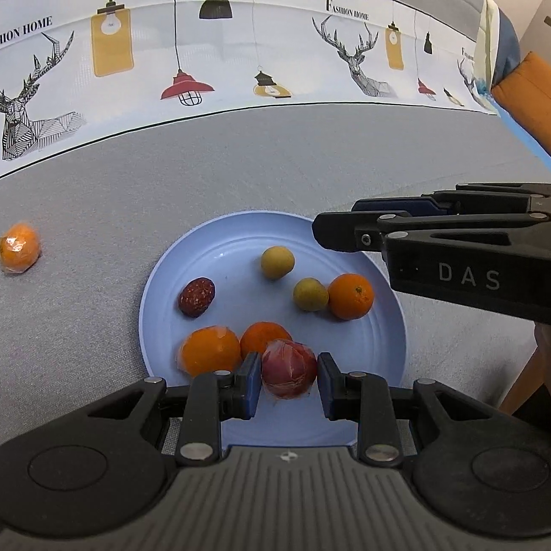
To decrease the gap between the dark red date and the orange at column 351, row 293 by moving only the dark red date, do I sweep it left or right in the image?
right
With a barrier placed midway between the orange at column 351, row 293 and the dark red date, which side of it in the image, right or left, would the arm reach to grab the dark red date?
left
